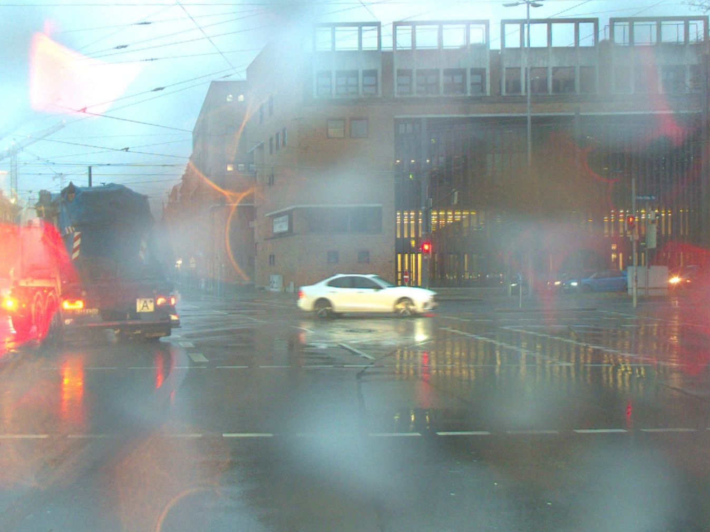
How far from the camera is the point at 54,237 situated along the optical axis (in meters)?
17.9

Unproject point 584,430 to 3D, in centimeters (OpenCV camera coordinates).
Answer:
(224, 153, 844)

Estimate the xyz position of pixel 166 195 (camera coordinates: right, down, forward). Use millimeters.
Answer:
(-4250, -1505, 18945)

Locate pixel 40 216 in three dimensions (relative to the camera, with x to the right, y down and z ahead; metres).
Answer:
(-8.31, -1.24, 22.06)

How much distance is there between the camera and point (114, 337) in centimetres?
1842

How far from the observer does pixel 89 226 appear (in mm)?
18094

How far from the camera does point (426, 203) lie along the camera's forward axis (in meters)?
58.9

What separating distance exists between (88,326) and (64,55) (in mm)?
7687

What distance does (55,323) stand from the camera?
18.3 meters

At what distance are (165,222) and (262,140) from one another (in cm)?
6088

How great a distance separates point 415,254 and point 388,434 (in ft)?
193

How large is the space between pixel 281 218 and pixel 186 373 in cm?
5499

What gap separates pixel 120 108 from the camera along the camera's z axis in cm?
1833

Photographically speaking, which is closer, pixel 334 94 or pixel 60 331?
pixel 60 331

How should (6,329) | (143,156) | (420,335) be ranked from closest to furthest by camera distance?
(6,329) → (143,156) → (420,335)

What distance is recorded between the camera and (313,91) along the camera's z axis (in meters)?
67.9

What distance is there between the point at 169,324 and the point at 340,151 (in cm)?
4899

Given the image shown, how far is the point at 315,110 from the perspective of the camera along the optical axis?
6671 centimetres

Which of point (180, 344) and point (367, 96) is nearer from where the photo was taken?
point (180, 344)

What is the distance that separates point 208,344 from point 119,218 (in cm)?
329

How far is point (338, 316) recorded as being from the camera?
28933mm

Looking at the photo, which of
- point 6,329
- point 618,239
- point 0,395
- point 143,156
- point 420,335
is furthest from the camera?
point 618,239

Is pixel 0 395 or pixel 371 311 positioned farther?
pixel 371 311
